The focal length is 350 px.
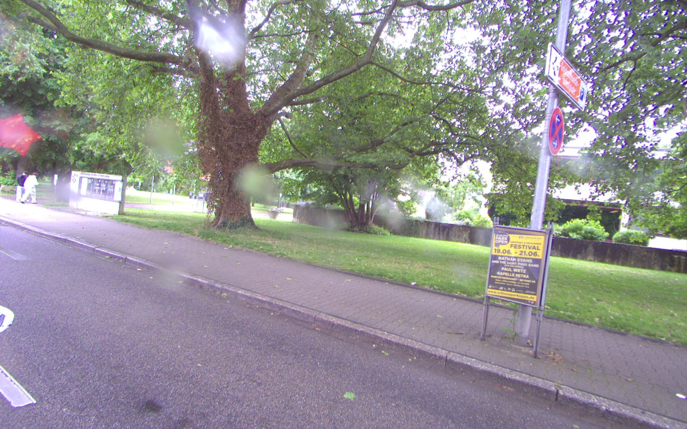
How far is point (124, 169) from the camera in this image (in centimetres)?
3485

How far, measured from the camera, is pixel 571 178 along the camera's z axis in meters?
13.7

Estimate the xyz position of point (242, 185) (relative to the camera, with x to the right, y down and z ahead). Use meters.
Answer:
(-3.89, -1.41, 13.43)

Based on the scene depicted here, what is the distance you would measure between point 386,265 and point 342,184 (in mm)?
13364

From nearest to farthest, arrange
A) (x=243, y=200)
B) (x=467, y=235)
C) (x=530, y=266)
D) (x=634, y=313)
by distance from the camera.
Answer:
(x=530, y=266) → (x=634, y=313) → (x=243, y=200) → (x=467, y=235)

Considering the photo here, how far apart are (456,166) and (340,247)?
731cm

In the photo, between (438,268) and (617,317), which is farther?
(438,268)

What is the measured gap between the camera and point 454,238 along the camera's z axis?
82.9 feet

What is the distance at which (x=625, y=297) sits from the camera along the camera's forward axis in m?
8.71

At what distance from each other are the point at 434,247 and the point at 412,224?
7984 mm

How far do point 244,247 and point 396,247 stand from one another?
25.2 feet

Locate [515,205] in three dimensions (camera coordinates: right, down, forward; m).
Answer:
(8.62, -0.91, 17.88)

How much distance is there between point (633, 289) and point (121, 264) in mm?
14082

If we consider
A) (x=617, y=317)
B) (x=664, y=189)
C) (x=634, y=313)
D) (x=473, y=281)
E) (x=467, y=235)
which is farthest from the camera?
(x=467, y=235)

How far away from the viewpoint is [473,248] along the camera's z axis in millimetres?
20079

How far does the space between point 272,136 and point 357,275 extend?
44.4 ft

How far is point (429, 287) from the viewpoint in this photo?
756cm

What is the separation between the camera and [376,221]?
27.6 metres

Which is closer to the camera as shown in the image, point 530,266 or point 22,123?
point 530,266

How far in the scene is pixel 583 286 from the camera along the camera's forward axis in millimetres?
10235

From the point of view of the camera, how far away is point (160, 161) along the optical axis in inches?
846

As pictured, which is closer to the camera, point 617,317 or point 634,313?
point 617,317

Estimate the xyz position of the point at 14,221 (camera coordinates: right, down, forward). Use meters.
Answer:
(-11.26, -0.08, 12.03)
